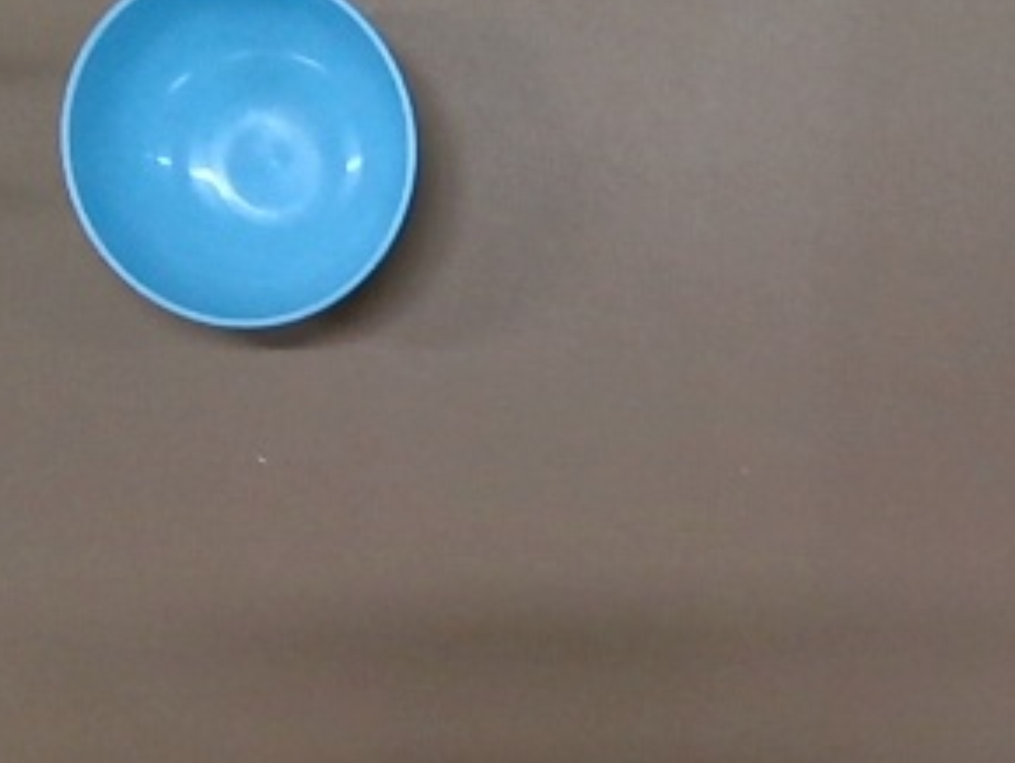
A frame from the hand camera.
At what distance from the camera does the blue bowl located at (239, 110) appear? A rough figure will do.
about 54 cm
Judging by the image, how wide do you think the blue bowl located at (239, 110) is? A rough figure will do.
about 14 cm
